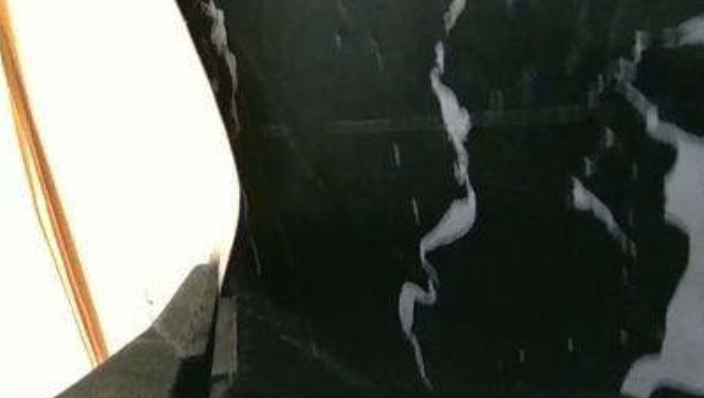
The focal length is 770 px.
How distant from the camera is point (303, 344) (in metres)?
0.149

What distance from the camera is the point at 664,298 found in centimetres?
10.2

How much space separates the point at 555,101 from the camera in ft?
0.324

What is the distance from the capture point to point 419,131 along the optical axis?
0.368 feet

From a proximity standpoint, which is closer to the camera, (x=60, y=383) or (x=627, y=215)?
(x=627, y=215)

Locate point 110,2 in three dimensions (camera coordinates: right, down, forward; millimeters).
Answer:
(-45, -36, 136)

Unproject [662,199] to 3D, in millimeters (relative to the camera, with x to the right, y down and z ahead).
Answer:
(37, 0, 96)

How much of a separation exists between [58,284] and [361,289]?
0.328 ft

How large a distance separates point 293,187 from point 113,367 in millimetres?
52

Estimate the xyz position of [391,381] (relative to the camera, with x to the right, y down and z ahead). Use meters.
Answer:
(0.007, 0.033, 0.140)

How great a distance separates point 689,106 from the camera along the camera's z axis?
0.090 meters

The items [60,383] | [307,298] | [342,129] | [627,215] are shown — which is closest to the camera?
[627,215]

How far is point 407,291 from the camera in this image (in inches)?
5.03

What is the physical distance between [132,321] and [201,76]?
0.076 metres

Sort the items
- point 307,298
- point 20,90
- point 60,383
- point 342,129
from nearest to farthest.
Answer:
point 342,129
point 307,298
point 20,90
point 60,383

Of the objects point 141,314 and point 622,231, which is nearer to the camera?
point 622,231

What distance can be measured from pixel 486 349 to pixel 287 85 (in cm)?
5.2

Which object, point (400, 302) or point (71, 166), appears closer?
point (400, 302)

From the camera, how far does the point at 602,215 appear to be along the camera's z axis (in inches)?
4.01

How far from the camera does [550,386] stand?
11.9cm

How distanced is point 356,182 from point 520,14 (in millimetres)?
39

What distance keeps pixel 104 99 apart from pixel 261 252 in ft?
0.147

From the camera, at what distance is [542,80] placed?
3.87 inches
